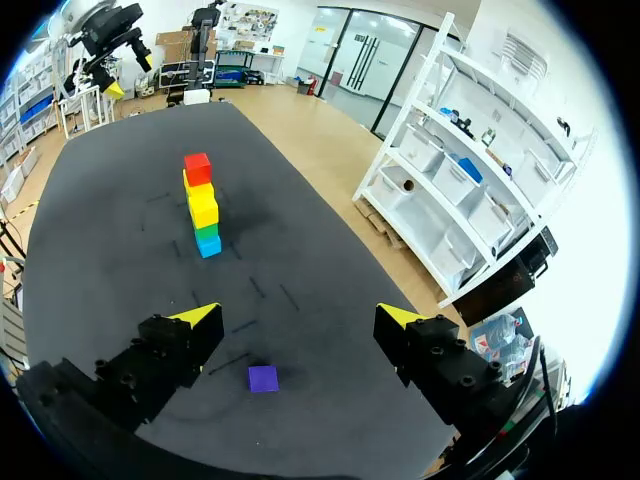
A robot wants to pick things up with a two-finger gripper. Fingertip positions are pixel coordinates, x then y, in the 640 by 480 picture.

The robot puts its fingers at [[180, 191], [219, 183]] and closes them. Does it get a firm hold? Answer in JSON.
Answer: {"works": true}

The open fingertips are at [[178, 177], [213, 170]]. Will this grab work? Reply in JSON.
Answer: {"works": true}

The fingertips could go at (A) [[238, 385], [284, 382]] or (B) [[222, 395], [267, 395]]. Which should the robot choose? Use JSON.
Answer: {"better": "A", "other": "finger_hits_object"}

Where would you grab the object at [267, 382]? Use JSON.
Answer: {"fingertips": [[238, 378], [282, 377]]}

